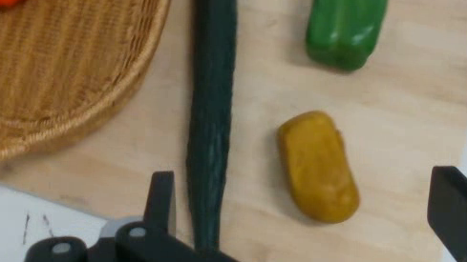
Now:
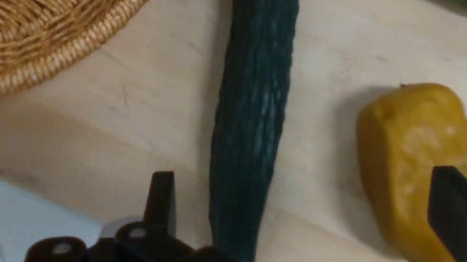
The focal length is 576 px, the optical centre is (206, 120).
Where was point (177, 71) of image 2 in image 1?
[165, 128]
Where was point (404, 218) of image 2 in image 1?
[299, 186]
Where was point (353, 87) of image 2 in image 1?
[276, 125]
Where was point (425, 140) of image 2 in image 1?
[307, 140]
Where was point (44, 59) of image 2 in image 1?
[82, 114]
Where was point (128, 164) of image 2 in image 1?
[138, 186]
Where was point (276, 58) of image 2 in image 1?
[219, 107]
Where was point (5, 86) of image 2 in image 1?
[62, 130]
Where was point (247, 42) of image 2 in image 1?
[201, 100]
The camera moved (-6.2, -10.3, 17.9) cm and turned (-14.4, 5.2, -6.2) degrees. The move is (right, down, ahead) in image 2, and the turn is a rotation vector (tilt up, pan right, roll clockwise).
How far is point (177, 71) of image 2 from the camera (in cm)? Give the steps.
Same point in image 1: (165, 128)
Lens distortion: small
With the camera's turn undone = (165, 128) rotated by (14.4, -5.2, 6.2) degrees = (117, -28)
Shift in y = -28 - 71 = -99 px
Pixels from centre = -28 - 120 = -148 px
Depth = (focal length · move down - pixels from centre · move ahead) / shift = (576 · (-10.3) - (-148) · 17.9) / (-99) = (-5932.8 - (-2649.2)) / (-99) = -3283.6 / (-99) = 33.2 cm
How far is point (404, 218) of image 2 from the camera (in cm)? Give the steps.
Same point in image 1: (299, 186)
Lens distortion: small
With the camera's turn undone = (299, 186) rotated by (14.4, -5.2, 6.2) degrees = (246, 47)
Shift in y = 47 - 218 = -171 px
Pixels from centre = 47 - 120 = -73 px
Depth = (focal length · move down - pixels from centre · move ahead) / shift = (576 · (-10.3) - (-73) · 17.9) / (-171) = (-5932.8 - (-1306.7)) / (-171) = -4626.1 / (-171) = 27.1 cm
